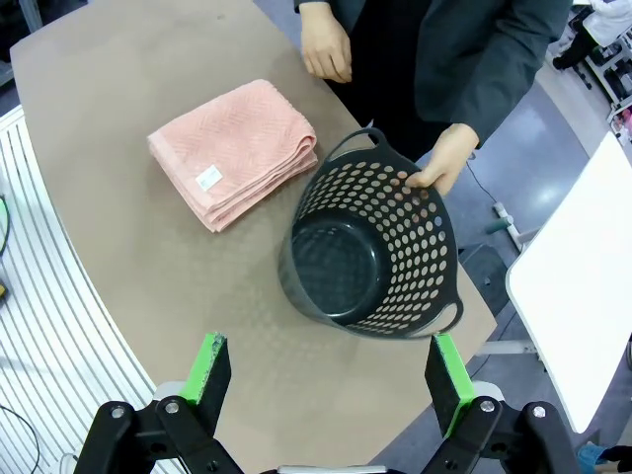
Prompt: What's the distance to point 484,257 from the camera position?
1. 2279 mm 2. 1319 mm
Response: 2. 1319 mm

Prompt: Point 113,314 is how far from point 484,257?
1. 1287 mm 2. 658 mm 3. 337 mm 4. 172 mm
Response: 1. 1287 mm

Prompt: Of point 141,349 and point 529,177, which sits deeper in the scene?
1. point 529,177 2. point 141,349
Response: 1. point 529,177

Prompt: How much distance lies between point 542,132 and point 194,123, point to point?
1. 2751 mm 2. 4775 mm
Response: 1. 2751 mm

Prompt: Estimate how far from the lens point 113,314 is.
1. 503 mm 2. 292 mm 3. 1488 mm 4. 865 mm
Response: 1. 503 mm

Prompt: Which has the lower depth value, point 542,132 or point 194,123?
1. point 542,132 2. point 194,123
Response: 2. point 194,123

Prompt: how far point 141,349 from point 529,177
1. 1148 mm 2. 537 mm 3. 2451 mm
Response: 3. 2451 mm

